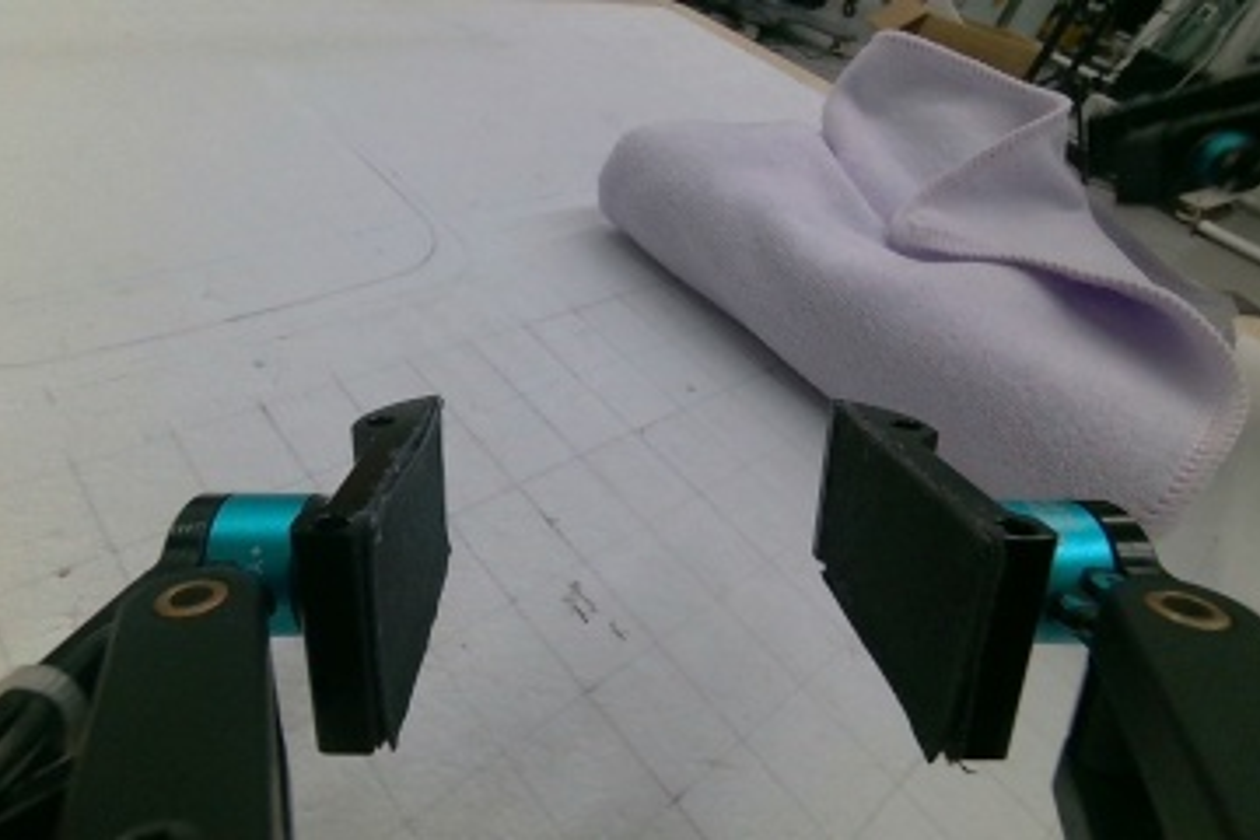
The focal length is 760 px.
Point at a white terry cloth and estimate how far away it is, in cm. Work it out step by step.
Location: (890, 236)
Opposite edges: (788, 122), (1218, 464)
Span in the image = sqrt((1218 - 788)^2 + (464 - 122)^2) = 549 px
Real span ≈ 16.7 cm
Depth = focal length * real span / span in the image = 760 * 16.7 / 549 = 23.1 cm
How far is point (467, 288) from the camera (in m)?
0.228
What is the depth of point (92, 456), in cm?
15.4
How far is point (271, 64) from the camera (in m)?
0.309
